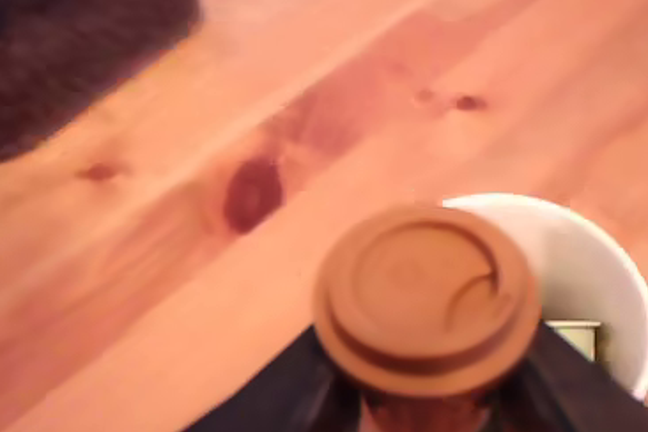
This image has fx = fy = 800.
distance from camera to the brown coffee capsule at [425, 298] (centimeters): 11
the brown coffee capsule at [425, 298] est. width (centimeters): 3
